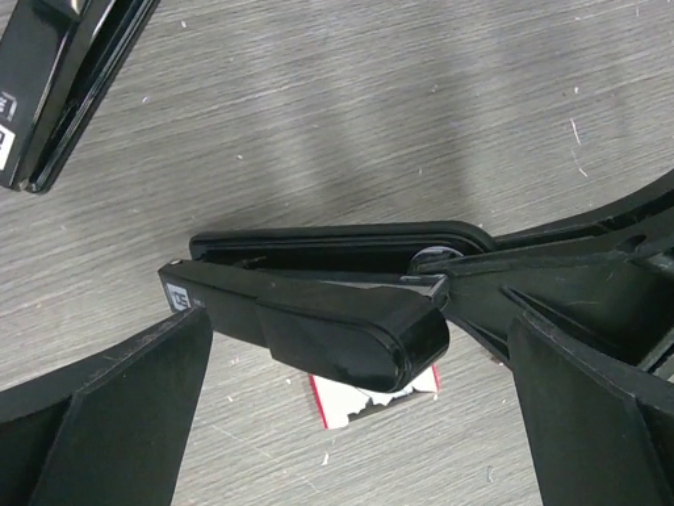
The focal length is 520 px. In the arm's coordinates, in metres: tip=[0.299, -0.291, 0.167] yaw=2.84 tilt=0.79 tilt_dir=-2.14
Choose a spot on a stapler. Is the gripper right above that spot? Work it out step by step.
Stapler: pixel (86, 4)
Going straight down, the gripper lands at: (350, 314)
Offset right in the picture ≈ -0.087 m
Offset up in the picture ≈ 0.109 m
Picture right, in the arm's axes = (cos(yaw), sin(yaw)) = (cos(2.84), sin(2.84)) = (-0.955, 0.297)
Picture up, in the arm's axes = (-sin(yaw), cos(yaw)) = (-0.297, -0.955)
Move = offset right * picture right + offset up * picture up = -0.087 * (-0.955, 0.297) + 0.109 * (-0.297, -0.955) = (0.051, -0.130) m
Goal = tip + move = (0.299, -0.291) + (0.051, -0.130) = (0.350, -0.421) m
Distance to move = sqrt(0.051^2 + (-0.130)^2) = 0.140 m
Lined up (within 0.02 m)? 0.140 >= 0.02, so no
